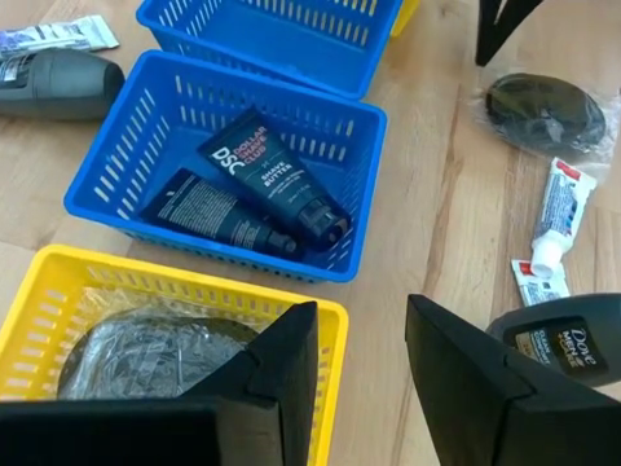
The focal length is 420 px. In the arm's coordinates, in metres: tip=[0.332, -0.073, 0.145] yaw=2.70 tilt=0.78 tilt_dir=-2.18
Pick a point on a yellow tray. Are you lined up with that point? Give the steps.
Yellow tray: pixel (21, 325)
Where the gripper would land, going straight down: (296, 373)
Error right in the image ≈ -0.131 m
Error up in the image ≈ 0.012 m
Image right, in the arm's axes = (cos(yaw), sin(yaw)) = (cos(2.70), sin(2.70)) = (-0.904, 0.427)
Image up, in the arm's axes = (-sin(yaw), cos(yaw)) = (-0.427, -0.904)
Move = error right × image right + error up × image up = -0.131 × (-0.904, 0.427) + 0.012 × (-0.427, -0.904) = (0.113, -0.067) m
New position = tip + move = (0.332, -0.073) + (0.113, -0.067) = (0.445, -0.140) m
Length of the move = √(0.113² + (-0.067)²) = 0.131 m
Lined up (within 0.02 m)? 0.131 ≥ 0.02, so no
